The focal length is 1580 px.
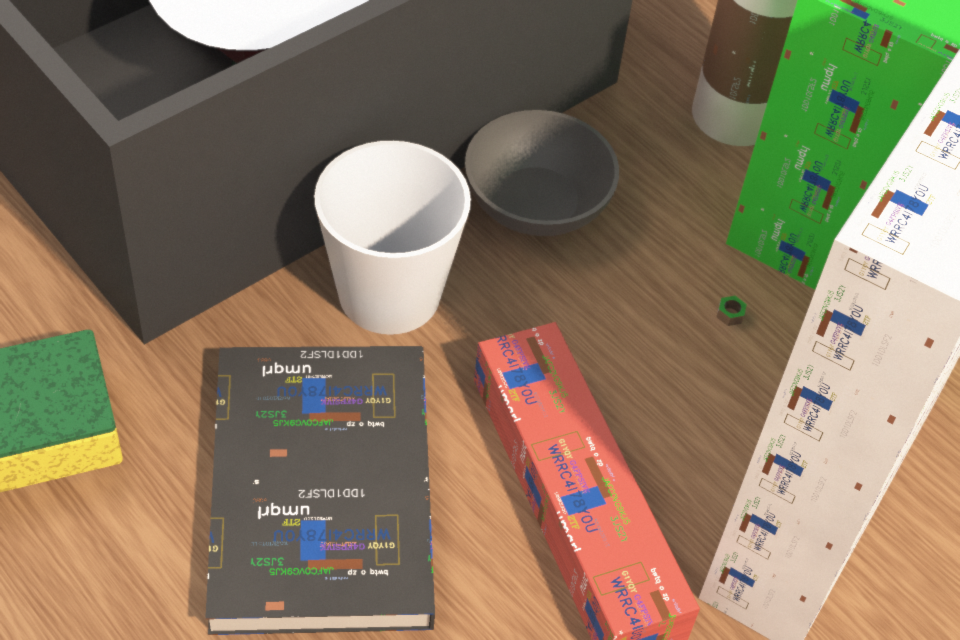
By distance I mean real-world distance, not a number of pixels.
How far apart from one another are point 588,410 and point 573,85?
0.275 meters

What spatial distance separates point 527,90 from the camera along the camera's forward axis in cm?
102.7

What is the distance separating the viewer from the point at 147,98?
105.4cm

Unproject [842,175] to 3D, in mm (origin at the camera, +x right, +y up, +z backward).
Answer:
(210, 84, -917)

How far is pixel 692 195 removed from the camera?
1.037 meters

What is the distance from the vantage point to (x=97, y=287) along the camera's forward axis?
958mm

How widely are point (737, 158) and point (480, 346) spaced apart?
10.39 inches

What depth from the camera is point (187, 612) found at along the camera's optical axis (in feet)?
2.736

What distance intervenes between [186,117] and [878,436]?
388 millimetres

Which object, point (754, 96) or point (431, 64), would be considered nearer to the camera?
point (431, 64)

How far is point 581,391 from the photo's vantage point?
0.888 m

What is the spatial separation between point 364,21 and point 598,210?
0.201 metres

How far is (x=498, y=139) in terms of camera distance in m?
1.027

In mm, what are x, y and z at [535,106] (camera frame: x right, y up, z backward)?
(37, 141, -1047)

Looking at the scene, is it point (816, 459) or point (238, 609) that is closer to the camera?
point (816, 459)

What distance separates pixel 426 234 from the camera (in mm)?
963

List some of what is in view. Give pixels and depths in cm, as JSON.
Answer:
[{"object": "bowl", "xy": [541, 172], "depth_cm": 103.5}, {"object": "nut", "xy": [734, 305], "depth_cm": 97.9}]

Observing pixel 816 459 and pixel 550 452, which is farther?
pixel 550 452
